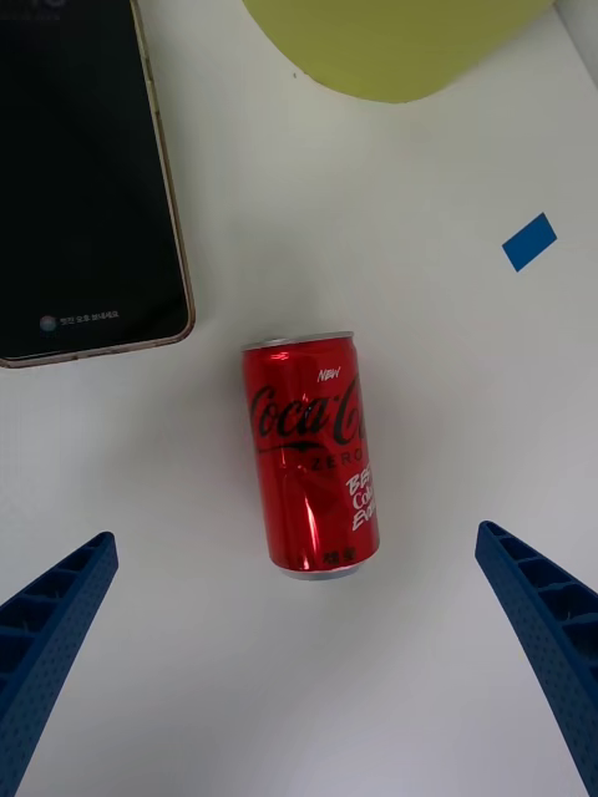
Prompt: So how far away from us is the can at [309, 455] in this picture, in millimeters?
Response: About 204 mm.

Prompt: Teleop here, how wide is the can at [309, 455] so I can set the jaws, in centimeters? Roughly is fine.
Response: 5 cm, roughly.

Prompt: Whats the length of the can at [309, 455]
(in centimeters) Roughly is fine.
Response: Estimated 10 cm.

